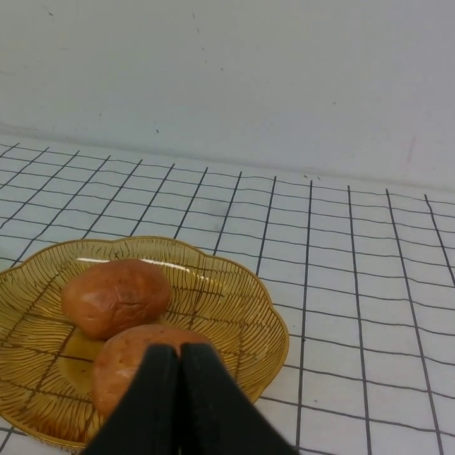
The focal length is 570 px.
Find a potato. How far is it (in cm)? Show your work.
Position in the image: (115, 297)
Opposite edges: (66, 314), (166, 277)
Apparent span = sqrt((166 - 66)^2 + (314 - 277)^2) = 107 px
Real span: about 9.0 cm
Distance from the camera = focal length * real span / apparent span = 570 * 9.0 / 107 = 47.9 cm
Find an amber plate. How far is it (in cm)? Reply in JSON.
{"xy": [23, 352], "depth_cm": 47.1}
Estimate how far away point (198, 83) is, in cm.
79.1
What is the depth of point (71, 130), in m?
0.881
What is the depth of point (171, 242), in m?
0.554
